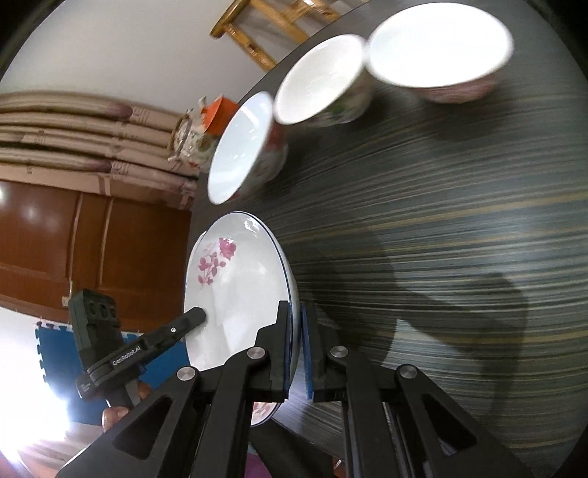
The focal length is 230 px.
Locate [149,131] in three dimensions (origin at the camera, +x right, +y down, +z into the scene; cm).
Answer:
(-58.6, -48.7, 70.6)

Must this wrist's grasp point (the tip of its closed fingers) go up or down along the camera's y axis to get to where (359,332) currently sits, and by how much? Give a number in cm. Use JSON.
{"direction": "down", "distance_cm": 2.7}

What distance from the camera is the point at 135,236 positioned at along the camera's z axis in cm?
85.8

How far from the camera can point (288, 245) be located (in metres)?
0.236

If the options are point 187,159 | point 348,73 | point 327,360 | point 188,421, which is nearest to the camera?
point 188,421

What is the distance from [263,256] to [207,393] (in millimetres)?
124

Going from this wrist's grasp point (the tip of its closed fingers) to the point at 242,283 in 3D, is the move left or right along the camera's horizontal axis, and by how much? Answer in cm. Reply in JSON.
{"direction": "left", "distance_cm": 4.5}

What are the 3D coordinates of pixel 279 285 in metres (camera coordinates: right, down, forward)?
(-0.008, 0.026, 0.163)

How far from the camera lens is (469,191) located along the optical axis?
0.350 ft

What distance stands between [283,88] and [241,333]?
0.245m

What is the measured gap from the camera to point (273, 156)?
0.700ft

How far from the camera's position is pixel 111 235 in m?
0.787

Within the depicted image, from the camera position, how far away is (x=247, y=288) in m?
0.193

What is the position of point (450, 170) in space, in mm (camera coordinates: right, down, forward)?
(106, -52, 117)

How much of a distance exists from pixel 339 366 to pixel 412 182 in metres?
0.131

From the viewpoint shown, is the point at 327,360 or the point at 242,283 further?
the point at 242,283

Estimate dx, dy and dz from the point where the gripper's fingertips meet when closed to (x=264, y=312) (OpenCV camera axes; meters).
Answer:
(-0.022, 0.013, 0.044)

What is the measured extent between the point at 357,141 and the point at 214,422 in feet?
0.702

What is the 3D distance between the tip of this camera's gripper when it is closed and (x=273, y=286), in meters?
0.043

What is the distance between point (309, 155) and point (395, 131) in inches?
3.95

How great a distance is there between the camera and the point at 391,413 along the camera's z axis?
59 mm

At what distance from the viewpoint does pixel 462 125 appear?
0.106 meters

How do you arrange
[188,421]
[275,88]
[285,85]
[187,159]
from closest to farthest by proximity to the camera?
[188,421] < [285,85] < [275,88] < [187,159]

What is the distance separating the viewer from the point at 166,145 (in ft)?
2.528

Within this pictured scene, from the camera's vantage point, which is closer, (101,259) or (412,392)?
(412,392)

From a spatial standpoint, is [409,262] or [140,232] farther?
[140,232]

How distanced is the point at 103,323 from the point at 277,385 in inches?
10.22
